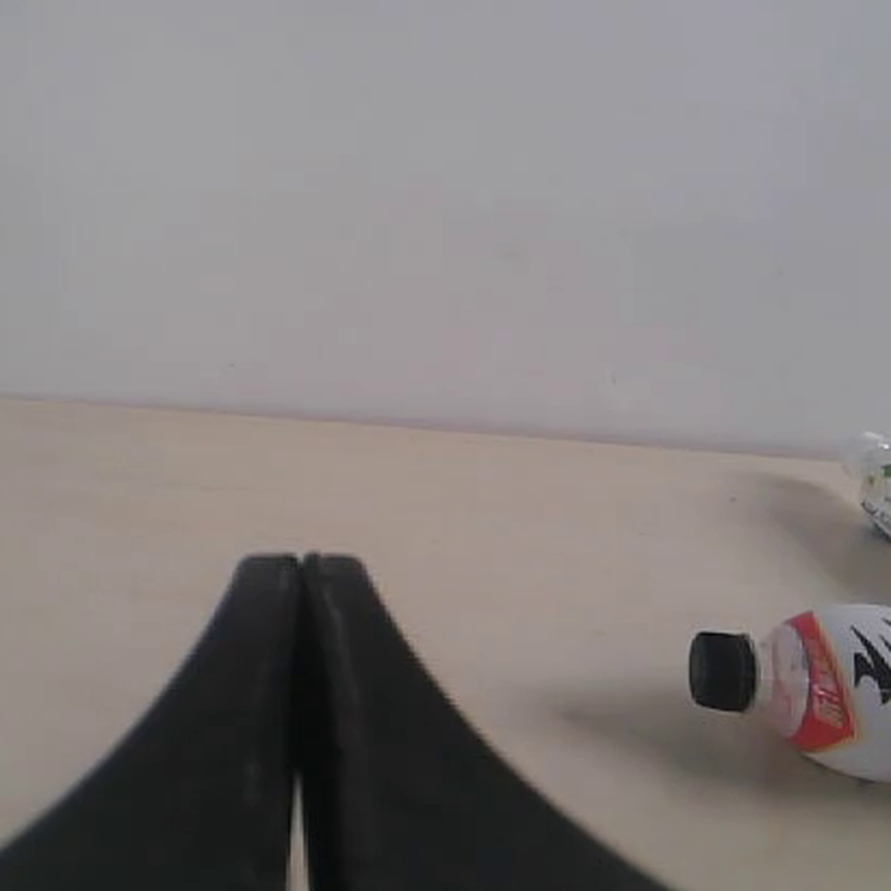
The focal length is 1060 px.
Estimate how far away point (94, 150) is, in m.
0.644
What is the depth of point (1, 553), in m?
0.547
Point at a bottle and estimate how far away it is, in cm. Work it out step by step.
Location: (879, 690)
Opposite edges: (843, 605), (843, 770)
Apparent size = 770 - 605 = 165 px
Actual size: about 6.1 cm
Depth = focal length * actual size / apparent size = 1060 * 6.1 / 165 = 39.2 cm
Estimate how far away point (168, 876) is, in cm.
6.1
